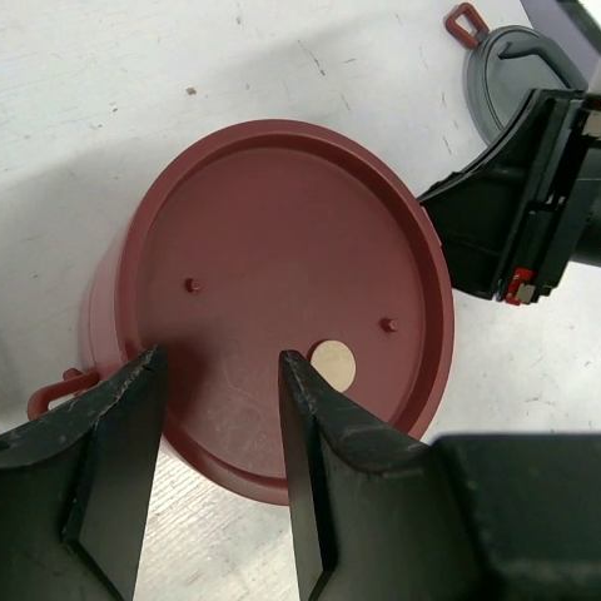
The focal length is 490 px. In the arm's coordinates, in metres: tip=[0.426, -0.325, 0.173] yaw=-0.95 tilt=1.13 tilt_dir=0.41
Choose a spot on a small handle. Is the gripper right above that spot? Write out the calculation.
Small handle: pixel (468, 38)
Spot straight below the gripper: (195, 366)
Gap right in the image: about 0.287 m
Gap up in the image: about 0.311 m
Image right, in the arm's axes = (cos(yaw), sin(yaw)) = (cos(-0.95), sin(-0.95)) = (0.582, -0.813)
Image up, in the arm's axes = (-sin(yaw), cos(yaw)) = (0.813, 0.582)
Move = gap right * image right + gap up * image up = 0.287 * (0.582, -0.813) + 0.311 * (0.813, 0.582) = (0.420, -0.052) m
New position = tip + move = (0.426, -0.325) + (0.420, -0.052) = (0.846, -0.377) m
Length of the move = sqrt(0.420^2 + (-0.052)^2) = 0.423 m
Lined up (within 0.02 m)? 0.423 >= 0.02, so no
